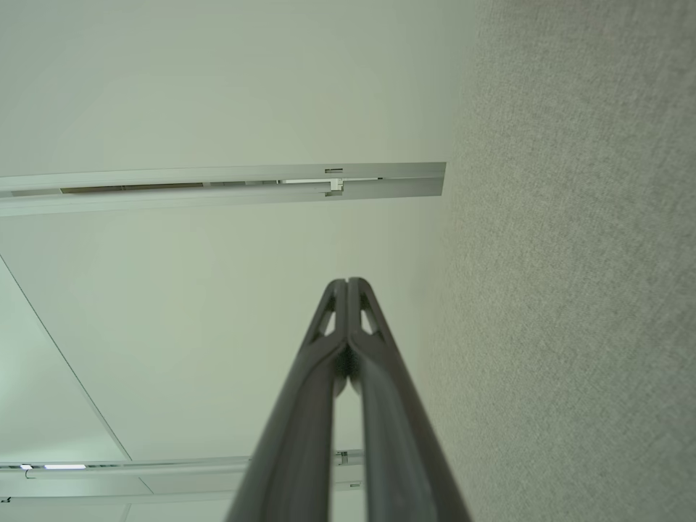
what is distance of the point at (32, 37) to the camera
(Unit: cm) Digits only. 55.4
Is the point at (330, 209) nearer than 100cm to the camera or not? yes
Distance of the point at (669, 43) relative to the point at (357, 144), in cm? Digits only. 58.3
